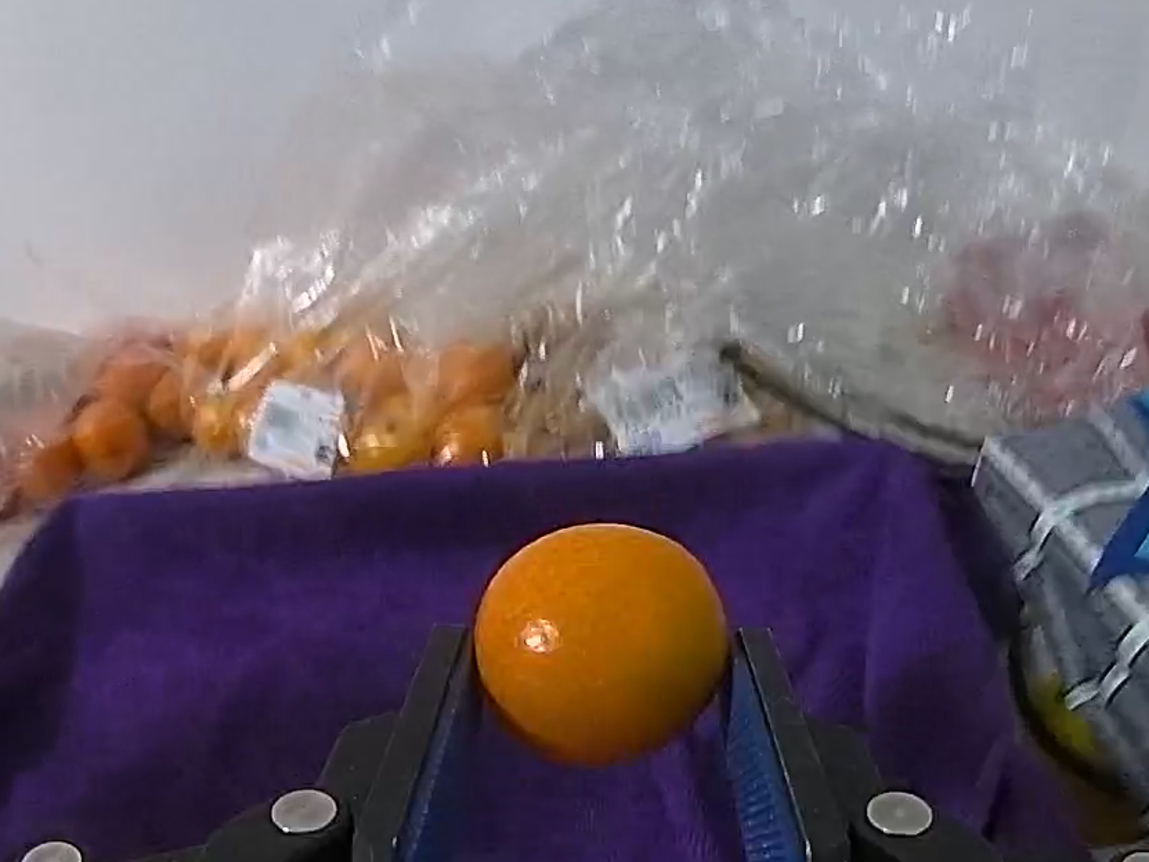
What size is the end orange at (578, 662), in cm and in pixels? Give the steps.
Physical size ≈ 3.4 cm
Endpoints: (514, 727), (689, 552)
Apparent size = √((689 - 514)² + (727 - 552)²) = 247 px
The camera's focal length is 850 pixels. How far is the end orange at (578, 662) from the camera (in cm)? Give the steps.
Depth = focal length × physical size / apparent size = 850 × 3.4 / 247 = 11.7 cm
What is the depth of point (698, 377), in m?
0.310
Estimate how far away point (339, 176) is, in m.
0.389
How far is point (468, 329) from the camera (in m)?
0.357
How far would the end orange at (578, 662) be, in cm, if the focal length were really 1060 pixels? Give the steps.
Depth = focal length × physical size / apparent size = 1060 × 3.4 / 247 = 14.6 cm
